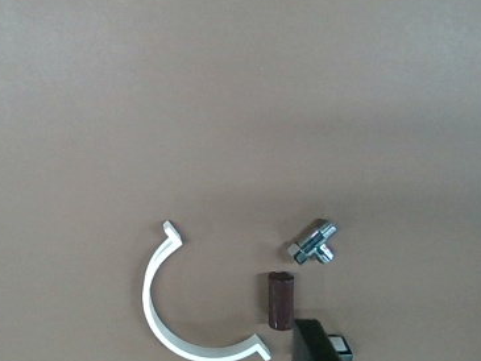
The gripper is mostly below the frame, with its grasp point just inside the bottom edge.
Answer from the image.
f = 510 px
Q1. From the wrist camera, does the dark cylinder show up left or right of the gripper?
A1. Right

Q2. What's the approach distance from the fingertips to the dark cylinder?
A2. 0.406 m

